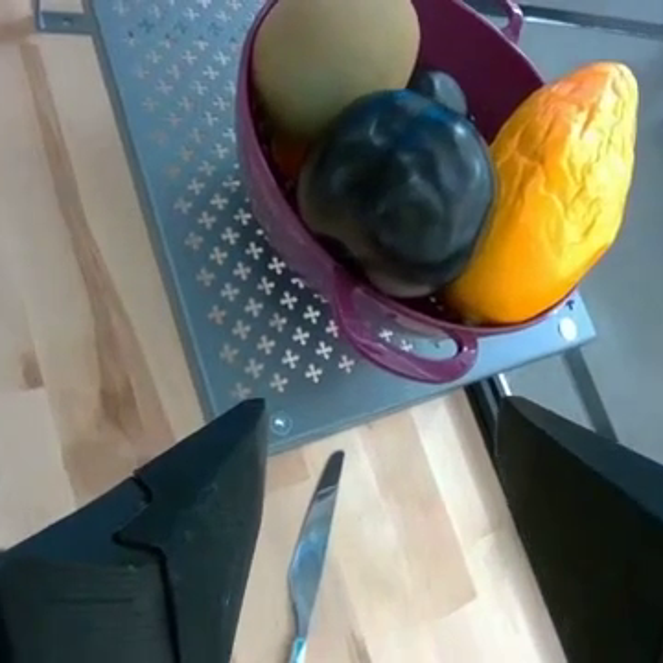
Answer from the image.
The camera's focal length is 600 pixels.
If a visual-servo error is the near-black round's pixel position minus the long orange fruit at column 547, row 188's, does the x part of that error point right or left? Answer: left
If you tore the picture into two strips with a vertical tear separating the near-black round from the long orange fruit at column 547, row 188, which strip would the long orange fruit at column 547, row 188 be on, the right or left strip? Answer: right
